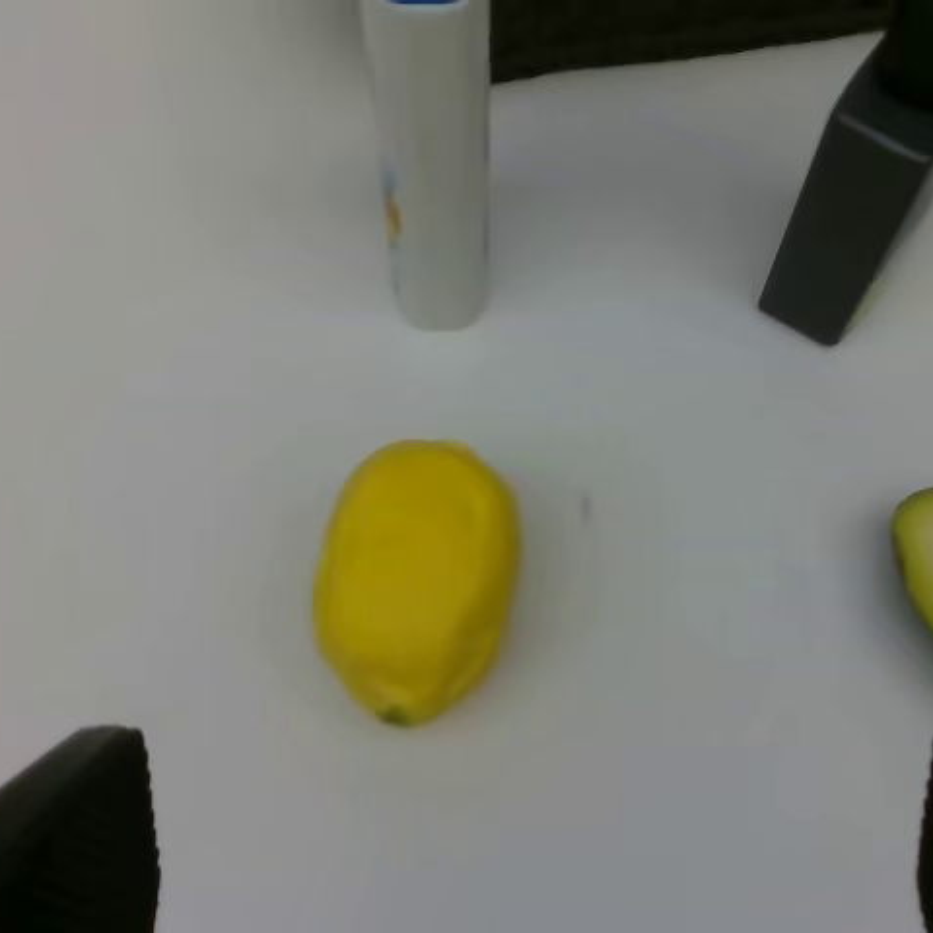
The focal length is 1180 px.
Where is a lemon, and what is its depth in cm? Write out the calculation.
Position in the image: (416, 576)
Edges: (390, 721), (441, 442)
Apparent size = sqrt((441 - 390)**2 + (721 - 442)**2) = 284 px
True size ~ 8.1 cm
Depth = focal length * true size / apparent size = 1180 * 8.1 / 284 = 33.7 cm
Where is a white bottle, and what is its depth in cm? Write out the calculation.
Position in the image: (426, 158)
Edges: (382, 165), (489, 162)
Apparent size = sqrt((489 - 382)**2 + (165 - 162)**2) = 107 px
True size ~ 3.2 cm
Depth = focal length * true size / apparent size = 1180 * 3.2 / 107 = 35.3 cm
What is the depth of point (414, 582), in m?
0.321
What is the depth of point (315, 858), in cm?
34.4
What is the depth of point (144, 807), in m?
0.120
